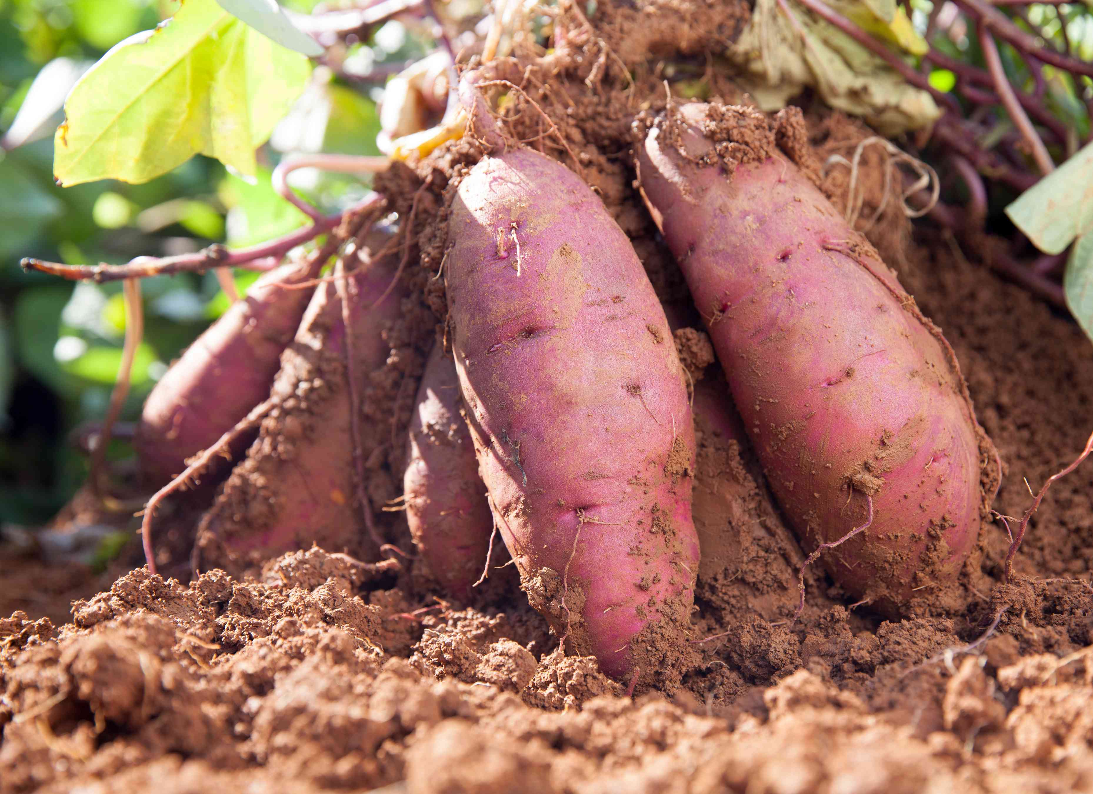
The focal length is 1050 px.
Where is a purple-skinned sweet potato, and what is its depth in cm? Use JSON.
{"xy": [576, 408], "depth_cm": 30.0}
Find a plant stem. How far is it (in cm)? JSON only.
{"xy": [203, 255], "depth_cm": 38.6}
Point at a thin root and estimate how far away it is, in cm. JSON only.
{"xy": [119, 388], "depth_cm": 43.2}
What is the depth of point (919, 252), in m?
0.41
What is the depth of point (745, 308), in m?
0.32
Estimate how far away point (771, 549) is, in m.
0.32
